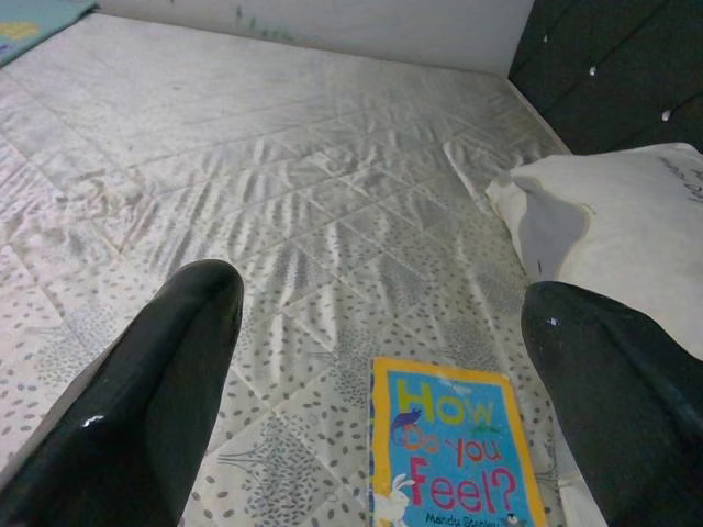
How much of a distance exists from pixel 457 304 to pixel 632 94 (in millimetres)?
623

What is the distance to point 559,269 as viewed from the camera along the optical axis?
558mm

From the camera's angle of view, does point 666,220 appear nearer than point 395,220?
Yes

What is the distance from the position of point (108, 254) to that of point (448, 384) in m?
0.448

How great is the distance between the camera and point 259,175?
757mm

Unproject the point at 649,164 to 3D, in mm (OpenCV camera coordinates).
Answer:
(436, -147, 666)

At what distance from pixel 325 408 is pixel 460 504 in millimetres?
153

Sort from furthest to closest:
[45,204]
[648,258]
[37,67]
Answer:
[37,67], [45,204], [648,258]

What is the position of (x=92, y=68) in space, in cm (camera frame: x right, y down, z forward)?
(-57.5, -42.2, 96.9)

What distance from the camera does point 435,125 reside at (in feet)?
3.416

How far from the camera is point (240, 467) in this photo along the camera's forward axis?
1.304 ft

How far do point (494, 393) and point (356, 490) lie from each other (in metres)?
0.192

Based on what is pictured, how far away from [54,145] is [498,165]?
0.823 metres

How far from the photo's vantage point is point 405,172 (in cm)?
85.4

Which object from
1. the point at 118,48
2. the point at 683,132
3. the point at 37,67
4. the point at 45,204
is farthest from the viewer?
the point at 118,48

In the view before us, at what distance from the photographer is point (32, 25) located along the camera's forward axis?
3.508 feet

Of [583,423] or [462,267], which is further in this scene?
[462,267]

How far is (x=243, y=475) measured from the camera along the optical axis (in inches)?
15.45

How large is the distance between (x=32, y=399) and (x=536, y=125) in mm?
1153

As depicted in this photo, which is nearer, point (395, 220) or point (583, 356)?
point (583, 356)

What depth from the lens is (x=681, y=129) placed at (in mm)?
768

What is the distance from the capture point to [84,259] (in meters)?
0.552

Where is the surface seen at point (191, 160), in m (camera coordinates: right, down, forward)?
(-0.280, -0.173, 0.757)
